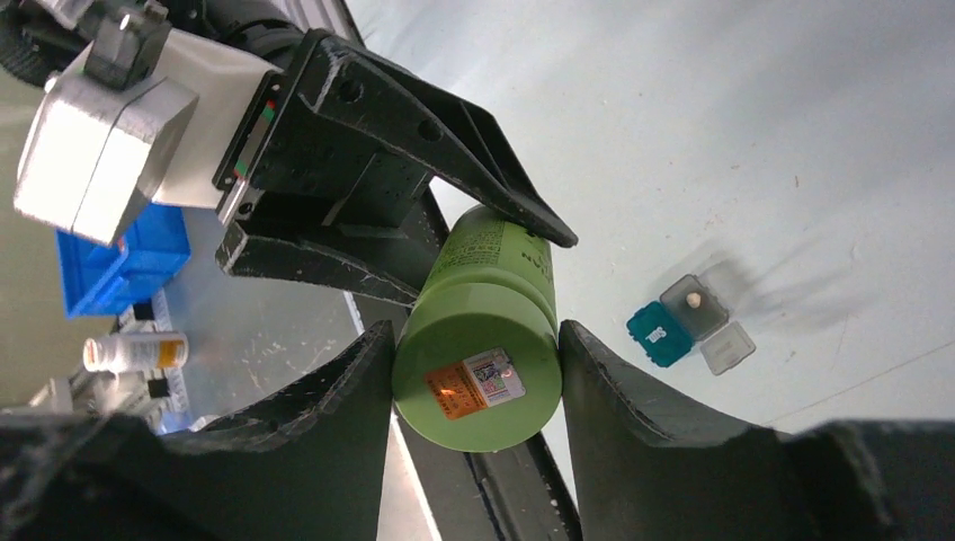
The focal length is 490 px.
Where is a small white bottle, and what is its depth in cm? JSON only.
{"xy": [137, 352], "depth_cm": 61.0}
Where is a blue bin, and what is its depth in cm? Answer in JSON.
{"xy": [114, 276], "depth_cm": 63.7}
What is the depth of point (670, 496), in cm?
6.3
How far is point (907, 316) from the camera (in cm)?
27.2
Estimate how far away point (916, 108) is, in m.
0.276
